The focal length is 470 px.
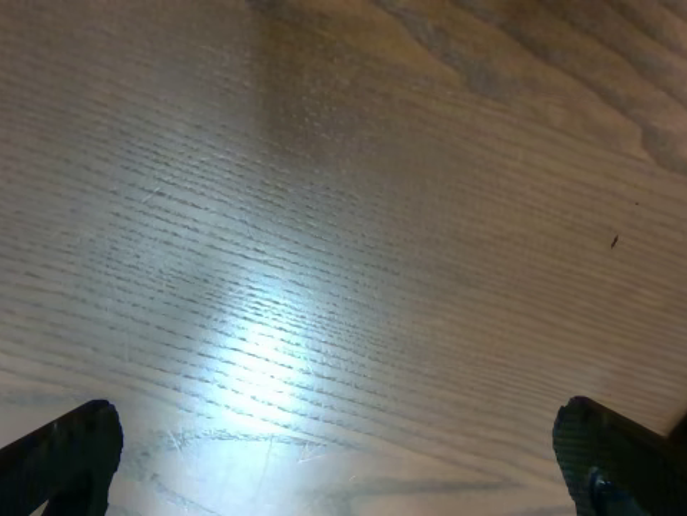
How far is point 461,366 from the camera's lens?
0.750 feet

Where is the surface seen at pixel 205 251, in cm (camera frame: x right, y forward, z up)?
(-5.9, 19.6, 0.3)

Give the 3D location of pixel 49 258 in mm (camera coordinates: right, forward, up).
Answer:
(-123, 192, 0)

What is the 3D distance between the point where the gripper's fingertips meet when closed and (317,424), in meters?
0.150

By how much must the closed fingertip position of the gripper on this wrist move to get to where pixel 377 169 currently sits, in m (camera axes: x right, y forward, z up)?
(0.015, 0.093, 0.069)

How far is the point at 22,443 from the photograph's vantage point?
71 millimetres

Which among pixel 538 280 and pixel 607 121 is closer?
pixel 607 121

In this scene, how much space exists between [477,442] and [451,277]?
10.1 centimetres

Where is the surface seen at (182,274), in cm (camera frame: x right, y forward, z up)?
(-6.9, 20.0, -0.7)

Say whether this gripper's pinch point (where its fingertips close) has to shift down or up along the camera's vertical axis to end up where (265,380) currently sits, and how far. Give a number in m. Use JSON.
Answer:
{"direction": "down", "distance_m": 0.025}

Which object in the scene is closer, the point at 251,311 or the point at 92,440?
the point at 92,440

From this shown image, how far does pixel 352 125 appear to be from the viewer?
0.181 m

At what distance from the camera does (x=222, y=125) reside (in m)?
0.178

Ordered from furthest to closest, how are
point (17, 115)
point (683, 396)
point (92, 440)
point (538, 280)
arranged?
1. point (683, 396)
2. point (538, 280)
3. point (17, 115)
4. point (92, 440)

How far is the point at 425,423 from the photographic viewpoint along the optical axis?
24.1cm

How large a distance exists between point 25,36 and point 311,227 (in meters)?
0.123

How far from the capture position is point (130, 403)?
0.223 m

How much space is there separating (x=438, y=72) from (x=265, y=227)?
9.1 cm

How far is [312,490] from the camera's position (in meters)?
0.254

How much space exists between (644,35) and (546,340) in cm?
13.6

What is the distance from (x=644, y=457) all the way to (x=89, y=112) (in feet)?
0.635

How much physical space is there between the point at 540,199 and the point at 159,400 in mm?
198

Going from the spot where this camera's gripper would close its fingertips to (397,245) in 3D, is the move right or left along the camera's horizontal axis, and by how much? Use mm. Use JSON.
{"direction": "right", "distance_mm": 25}

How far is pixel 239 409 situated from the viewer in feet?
0.751

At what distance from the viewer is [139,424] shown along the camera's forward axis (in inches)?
8.99

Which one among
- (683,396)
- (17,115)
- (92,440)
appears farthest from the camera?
(683,396)

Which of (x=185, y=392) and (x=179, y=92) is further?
(x=185, y=392)
